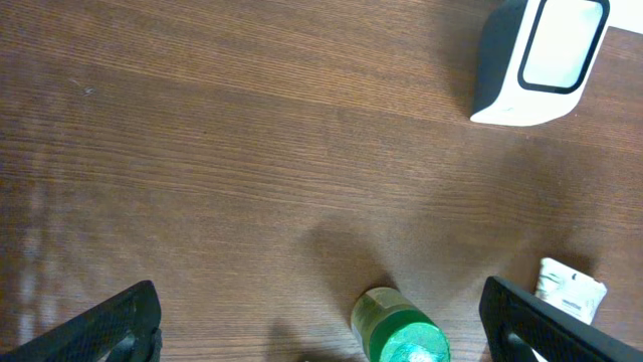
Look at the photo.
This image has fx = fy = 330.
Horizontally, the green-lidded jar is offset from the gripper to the right.
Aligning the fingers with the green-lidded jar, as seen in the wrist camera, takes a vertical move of 16.4 centimeters down.
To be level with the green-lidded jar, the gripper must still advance 11.5 centimeters.
